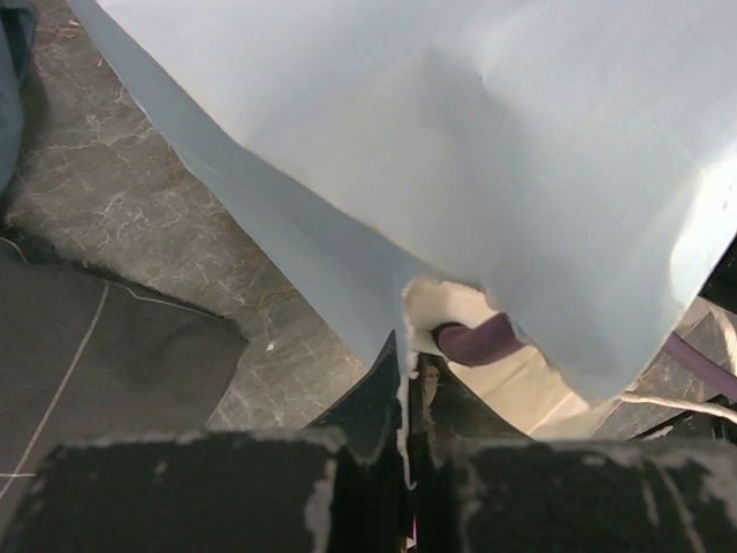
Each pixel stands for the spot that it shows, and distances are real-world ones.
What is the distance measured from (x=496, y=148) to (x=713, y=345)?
45.2 centimetres

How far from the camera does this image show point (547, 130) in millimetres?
93

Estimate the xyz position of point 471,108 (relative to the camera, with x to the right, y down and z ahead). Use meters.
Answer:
(0.021, -0.034, 0.099)

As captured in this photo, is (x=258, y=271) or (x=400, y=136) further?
(x=258, y=271)

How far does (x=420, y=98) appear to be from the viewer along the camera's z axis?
103mm

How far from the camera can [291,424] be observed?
31.0cm

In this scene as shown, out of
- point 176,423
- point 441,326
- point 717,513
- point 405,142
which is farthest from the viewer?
point 176,423

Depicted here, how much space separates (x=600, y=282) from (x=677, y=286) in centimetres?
1.4

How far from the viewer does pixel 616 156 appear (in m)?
0.09

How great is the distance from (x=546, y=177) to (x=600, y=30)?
3.0 centimetres

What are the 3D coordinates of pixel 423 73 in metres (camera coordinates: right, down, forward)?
(0.011, -0.042, 0.102)

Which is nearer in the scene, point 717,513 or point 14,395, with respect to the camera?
point 717,513

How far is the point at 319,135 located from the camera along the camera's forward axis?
0.367 feet

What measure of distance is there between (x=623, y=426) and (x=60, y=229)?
41.9 cm

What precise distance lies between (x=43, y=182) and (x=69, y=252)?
0.122 ft

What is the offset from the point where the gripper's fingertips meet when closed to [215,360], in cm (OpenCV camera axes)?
(-9.4, 2.6, 12.8)

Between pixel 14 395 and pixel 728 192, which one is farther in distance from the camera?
pixel 14 395

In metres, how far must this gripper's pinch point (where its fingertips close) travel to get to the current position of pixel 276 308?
0.17

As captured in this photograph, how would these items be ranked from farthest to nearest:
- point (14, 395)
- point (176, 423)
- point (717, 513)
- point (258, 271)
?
point (258, 271) > point (176, 423) > point (14, 395) > point (717, 513)

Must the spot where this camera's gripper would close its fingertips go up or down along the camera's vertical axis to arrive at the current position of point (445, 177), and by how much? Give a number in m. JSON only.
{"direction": "up", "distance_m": 0.040}

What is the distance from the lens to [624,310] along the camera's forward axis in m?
0.09

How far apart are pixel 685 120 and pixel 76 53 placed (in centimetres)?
29.4

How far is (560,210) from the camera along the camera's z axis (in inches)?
3.70

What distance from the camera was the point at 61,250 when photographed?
27.2 cm

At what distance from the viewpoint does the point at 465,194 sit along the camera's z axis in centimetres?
10.4

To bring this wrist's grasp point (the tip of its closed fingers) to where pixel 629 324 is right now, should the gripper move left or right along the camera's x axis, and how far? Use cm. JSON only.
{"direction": "right", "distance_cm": 3.7}

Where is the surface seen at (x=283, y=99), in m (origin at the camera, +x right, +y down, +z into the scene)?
(-0.019, -0.040, 0.114)
